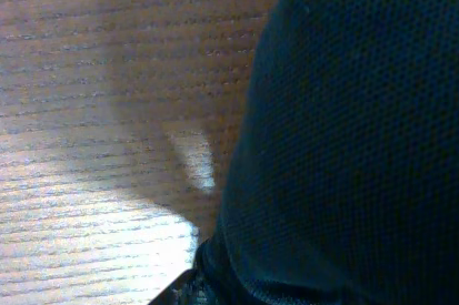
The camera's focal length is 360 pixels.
In the wrist camera view, aligning the jaws with the garment at (425, 205) takes a move of 27 millimeters right and 38 millimeters up.
